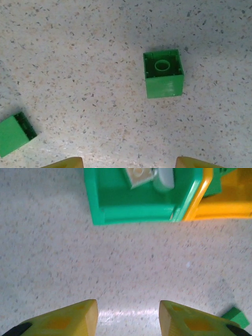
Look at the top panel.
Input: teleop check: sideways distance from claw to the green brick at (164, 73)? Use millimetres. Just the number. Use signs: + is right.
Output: +30
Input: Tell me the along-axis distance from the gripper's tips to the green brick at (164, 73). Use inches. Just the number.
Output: 3.9
